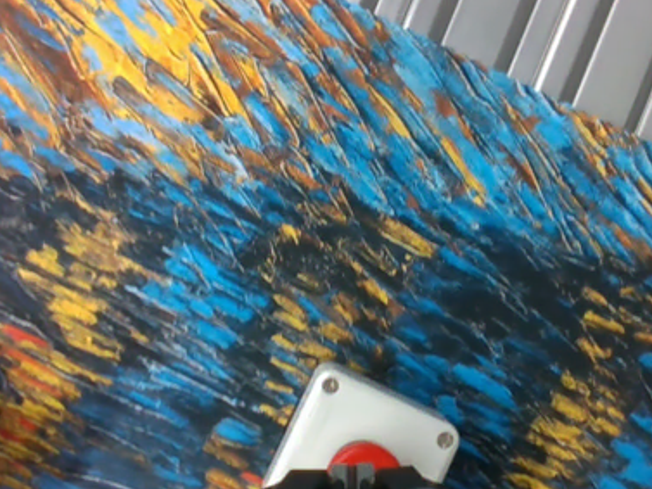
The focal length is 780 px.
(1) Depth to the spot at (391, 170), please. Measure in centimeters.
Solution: about 42.0 centimeters
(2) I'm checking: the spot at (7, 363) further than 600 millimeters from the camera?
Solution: no
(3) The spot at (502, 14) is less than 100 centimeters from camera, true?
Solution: yes
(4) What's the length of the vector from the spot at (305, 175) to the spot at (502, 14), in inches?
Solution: about 5.5 inches
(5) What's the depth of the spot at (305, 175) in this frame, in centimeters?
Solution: about 41.8 centimeters
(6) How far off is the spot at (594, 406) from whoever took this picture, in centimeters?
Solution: about 42.2 centimeters
